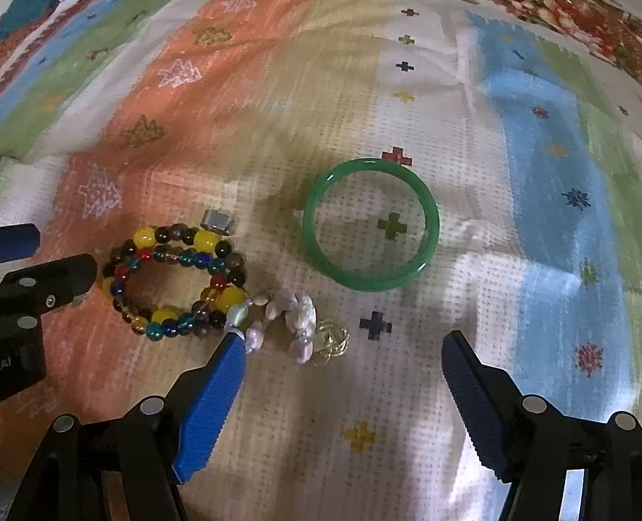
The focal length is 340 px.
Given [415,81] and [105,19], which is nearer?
[415,81]

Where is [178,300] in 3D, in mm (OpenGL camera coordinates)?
(-77, -21, -169)

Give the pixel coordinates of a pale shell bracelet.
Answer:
[290, 319]

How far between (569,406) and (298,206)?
20.0cm

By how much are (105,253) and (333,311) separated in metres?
0.14

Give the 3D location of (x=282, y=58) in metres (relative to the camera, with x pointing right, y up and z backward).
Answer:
(-0.036, 0.173, -0.251)

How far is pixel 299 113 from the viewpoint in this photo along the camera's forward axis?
8.69 inches

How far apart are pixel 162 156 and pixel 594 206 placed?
31.6cm

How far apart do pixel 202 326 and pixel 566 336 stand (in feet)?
0.68

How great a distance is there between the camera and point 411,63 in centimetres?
25.6

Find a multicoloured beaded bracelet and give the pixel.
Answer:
(174,281)

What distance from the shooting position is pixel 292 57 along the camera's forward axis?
252mm

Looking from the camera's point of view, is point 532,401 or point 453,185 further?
point 453,185

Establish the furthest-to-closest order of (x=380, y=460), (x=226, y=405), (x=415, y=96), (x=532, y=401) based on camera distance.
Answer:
(x=415, y=96)
(x=380, y=460)
(x=226, y=405)
(x=532, y=401)

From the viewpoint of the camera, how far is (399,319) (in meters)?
0.17

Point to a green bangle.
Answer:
(372,224)

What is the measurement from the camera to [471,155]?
0.21 m

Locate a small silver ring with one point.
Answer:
(219, 221)

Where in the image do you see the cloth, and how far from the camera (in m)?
[569, 171], 0.213 m

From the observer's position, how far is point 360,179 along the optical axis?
0.614ft

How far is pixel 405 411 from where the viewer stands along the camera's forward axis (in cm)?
14.6

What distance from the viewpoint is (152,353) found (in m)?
0.16
